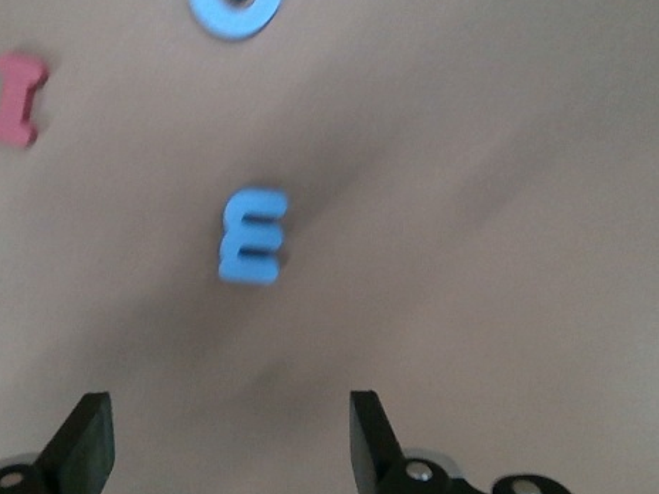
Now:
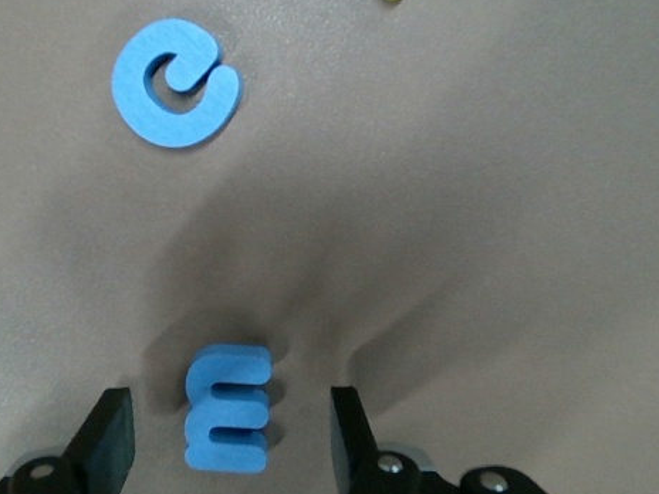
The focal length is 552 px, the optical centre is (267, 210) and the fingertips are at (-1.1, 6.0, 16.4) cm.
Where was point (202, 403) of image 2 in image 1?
[234, 230]
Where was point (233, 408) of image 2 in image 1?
[257, 235]
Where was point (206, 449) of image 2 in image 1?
[235, 264]
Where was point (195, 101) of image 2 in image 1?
[249, 3]
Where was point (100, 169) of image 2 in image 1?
[169, 50]
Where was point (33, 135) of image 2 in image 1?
[121, 19]
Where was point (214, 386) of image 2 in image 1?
[244, 218]
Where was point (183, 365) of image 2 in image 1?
[223, 202]
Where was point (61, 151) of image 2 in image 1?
[141, 34]
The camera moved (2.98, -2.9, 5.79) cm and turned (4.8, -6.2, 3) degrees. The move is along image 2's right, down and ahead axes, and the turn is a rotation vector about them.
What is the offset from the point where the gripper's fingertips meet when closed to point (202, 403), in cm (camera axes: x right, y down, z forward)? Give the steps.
Same point in image 1: (234, 230)
Lens distortion: small
Without the rotation = (234, 230) rotated by (-4.8, 6.2, -3) degrees = (296, 277)
Shift in y = 277 - 403 = -126 px
Pixels from centre = 277 - 210 = 67 px
Depth = (focal length · move down - pixels from centre · move ahead) / shift = (552 · (-2.9) - 67 · 5.79) / (-126) = (-1600.8 - 387.93) / (-126) = -1988.73 / (-126) = 15.8 cm
Right of the camera = (x - centre x) · depth / focal length = (202 - 267) · 15.8 / 552 = -1.9 cm
Down from the camera = (y - centre y) · depth / focal length = (403 - 210) · 15.8 / 552 = 5.5 cm
Offset = (right, down, depth) - fingertips = (-1.9, 5.5, 15.8) - (-1.1, 6.0, 16.4) = (-0.8, -0.5, -0.6) cm
Between the fingers? yes
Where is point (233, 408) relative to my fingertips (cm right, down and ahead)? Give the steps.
Same point in image 1: (257, 235)
Lens distortion: small
Without the rotation = (257, 235) rotated by (-4.8, 6.2, -3) degrees = (320, 281)
Shift in y = 281 - 408 = -127 px
Pixels from centre = 281 - 210 = 71 px
Depth = (focal length · move down - pixels from centre · move ahead) / shift = (552 · (-2.9) - 71 · 5.79) / (-127) = (-1600.8 - 411.09) / (-127) = -2011.89 / (-127) = 15.8 cm
Right of the camera = (x - centre x) · depth / focal length = (233 - 267) · 15.8 / 552 = -1.0 cm
Down from the camera = (y - centre y) · depth / focal length = (408 - 210) · 15.8 / 552 = 5.7 cm
Offset = (right, down, depth) - fingertips = (-1.0, 5.7, 15.8) - (-1.1, 6.0, 16.4) = (0.1, -0.3, -0.6) cm
Between the fingers? yes
